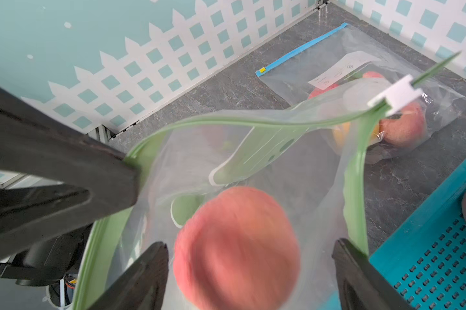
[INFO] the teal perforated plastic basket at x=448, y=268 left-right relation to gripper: right
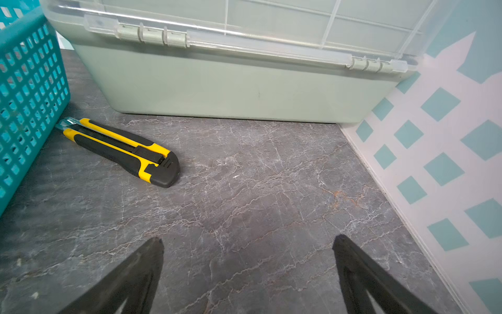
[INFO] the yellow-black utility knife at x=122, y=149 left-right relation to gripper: left
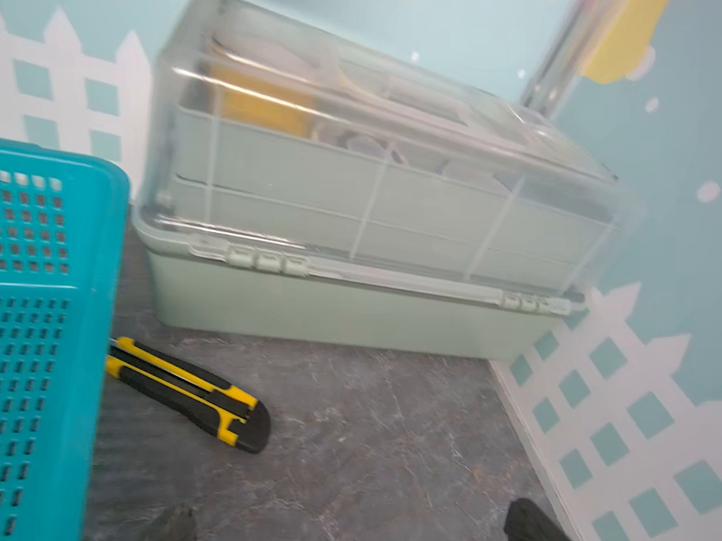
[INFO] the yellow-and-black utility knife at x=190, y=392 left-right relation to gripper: left
